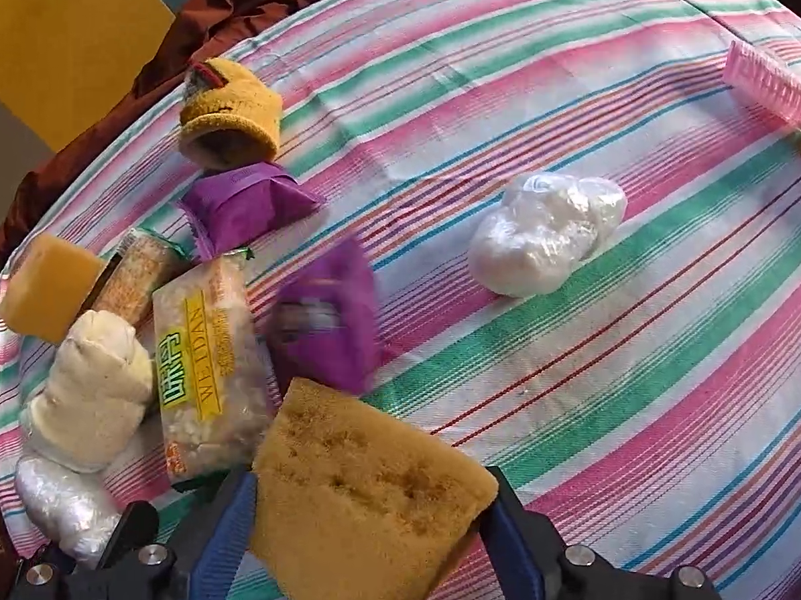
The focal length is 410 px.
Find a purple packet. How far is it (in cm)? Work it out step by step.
Location: (329, 324)
Endpoints: (266, 319), (379, 314)
Size in pixels = sqrt((379 - 266)**2 + (319 - 314)**2) = 113 px
True size ~ 3.7 cm
Depth = focal length * true size / size in pixels = 410 * 3.7 / 113 = 13.4 cm
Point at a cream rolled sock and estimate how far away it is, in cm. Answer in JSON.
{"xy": [94, 401], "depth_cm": 15.1}
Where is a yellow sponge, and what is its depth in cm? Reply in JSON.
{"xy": [366, 515], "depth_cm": 10.5}
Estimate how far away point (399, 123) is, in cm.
19.0
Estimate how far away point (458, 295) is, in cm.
15.6
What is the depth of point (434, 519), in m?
0.099
